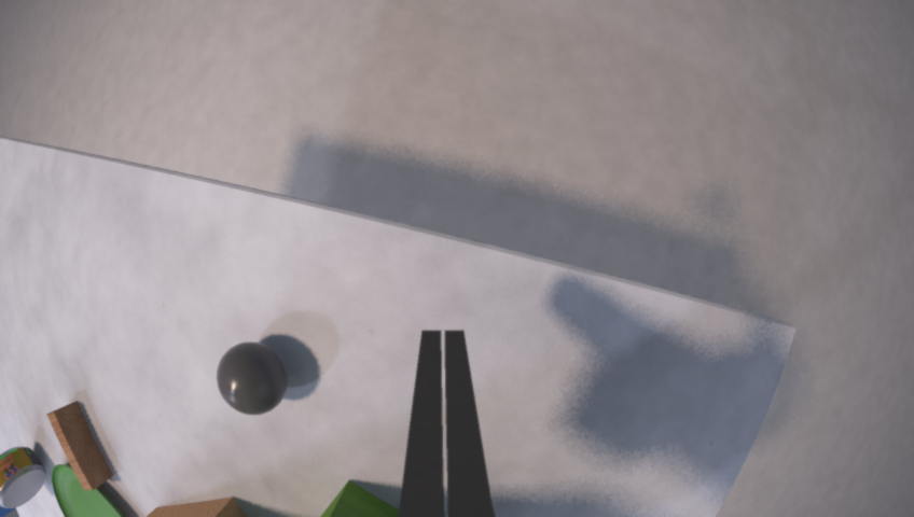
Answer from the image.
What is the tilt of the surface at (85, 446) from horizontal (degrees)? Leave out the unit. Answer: 90
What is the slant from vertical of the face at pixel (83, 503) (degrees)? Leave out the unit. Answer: 90
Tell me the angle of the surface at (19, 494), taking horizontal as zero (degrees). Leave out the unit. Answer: 90
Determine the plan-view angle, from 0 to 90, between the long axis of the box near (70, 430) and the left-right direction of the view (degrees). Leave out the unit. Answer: 69
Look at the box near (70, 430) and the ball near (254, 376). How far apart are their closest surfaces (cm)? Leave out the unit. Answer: 21.6
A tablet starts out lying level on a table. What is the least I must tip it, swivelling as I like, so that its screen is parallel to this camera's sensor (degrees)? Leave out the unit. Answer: 5
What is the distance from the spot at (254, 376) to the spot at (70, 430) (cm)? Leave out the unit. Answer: 25.0
